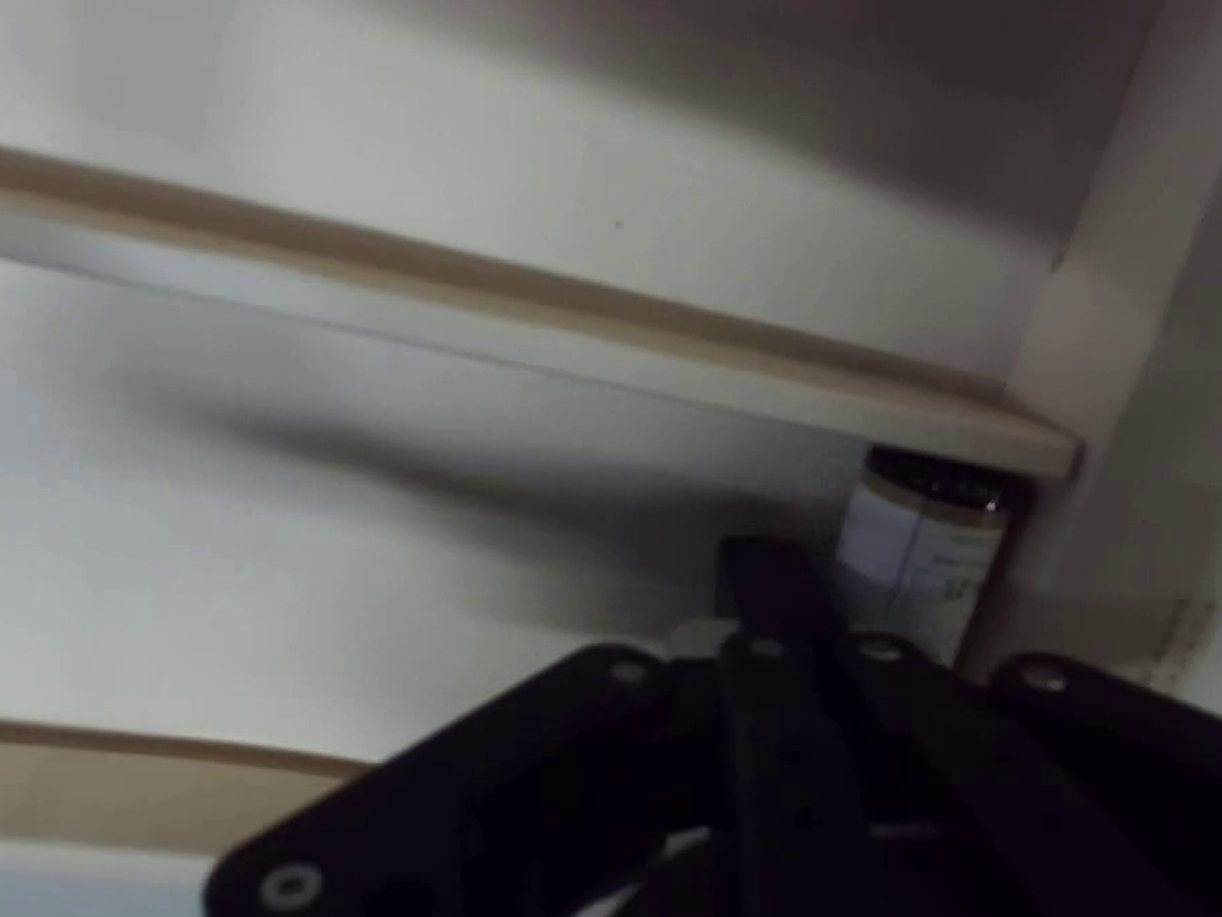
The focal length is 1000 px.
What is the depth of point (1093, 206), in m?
0.163
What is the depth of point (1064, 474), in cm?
15.7
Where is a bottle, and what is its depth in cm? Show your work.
Pixel: (916, 560)
Endpoints: (845, 517), (987, 574)
Size in pixels = sqrt((987 - 845)**2 + (574 - 517)**2) = 153 px
Real size ~ 2.4 cm
Distance from the camera = focal length * real size / size in pixels = 1000 * 2.4 / 153 = 15.7 cm
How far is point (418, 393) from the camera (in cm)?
16.0
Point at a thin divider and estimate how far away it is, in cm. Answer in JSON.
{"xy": [476, 299], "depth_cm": 14.8}
